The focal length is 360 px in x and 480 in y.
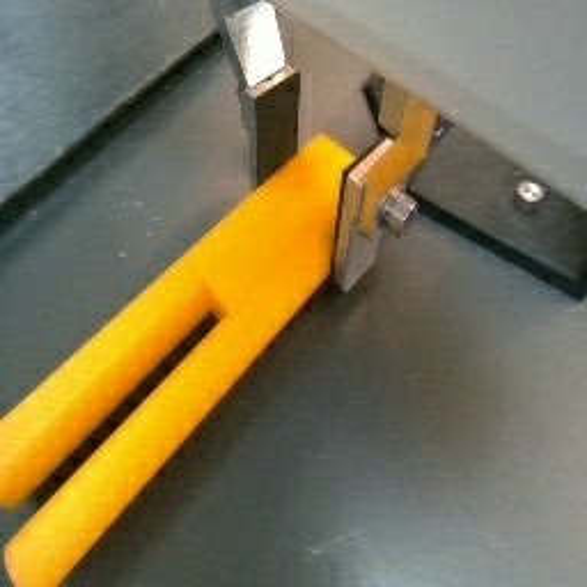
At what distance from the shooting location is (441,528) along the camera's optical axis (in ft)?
0.35

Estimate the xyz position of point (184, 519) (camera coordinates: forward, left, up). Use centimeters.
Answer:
(11.0, 3.2, -5.2)

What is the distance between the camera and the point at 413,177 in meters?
0.17

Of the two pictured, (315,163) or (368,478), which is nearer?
(368,478)

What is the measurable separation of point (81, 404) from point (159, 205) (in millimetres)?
89

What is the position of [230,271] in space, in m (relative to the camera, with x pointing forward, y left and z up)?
(0.124, 0.019, 0.006)

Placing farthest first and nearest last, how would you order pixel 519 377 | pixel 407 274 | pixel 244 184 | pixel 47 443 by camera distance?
pixel 244 184
pixel 407 274
pixel 519 377
pixel 47 443

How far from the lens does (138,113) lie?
207 mm

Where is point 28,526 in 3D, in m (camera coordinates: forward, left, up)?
(0.092, 0.067, -0.045)

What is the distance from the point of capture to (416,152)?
0.11 m

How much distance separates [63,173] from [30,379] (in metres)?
0.09

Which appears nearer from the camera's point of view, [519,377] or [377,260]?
[519,377]

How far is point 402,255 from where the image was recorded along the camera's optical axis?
0.16 metres

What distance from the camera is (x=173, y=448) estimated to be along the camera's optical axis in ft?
0.35

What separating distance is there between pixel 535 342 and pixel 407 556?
8.0 cm

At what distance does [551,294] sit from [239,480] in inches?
5.30

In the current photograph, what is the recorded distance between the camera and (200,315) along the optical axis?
124mm

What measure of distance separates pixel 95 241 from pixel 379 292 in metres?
0.13

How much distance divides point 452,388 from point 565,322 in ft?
0.18

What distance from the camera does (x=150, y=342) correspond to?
0.12 m

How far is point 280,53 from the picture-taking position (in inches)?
5.17

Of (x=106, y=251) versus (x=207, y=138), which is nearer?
(x=106, y=251)

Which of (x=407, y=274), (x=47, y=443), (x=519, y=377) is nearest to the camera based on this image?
(x=47, y=443)
